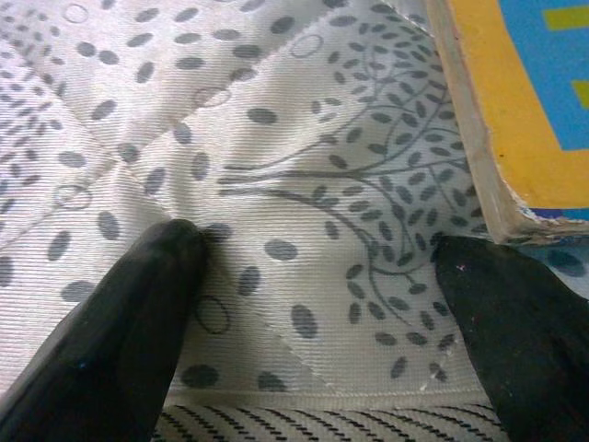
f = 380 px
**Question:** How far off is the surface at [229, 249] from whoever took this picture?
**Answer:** 96 millimetres

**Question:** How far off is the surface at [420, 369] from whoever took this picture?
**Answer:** 84 millimetres

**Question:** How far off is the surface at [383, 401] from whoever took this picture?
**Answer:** 83 millimetres

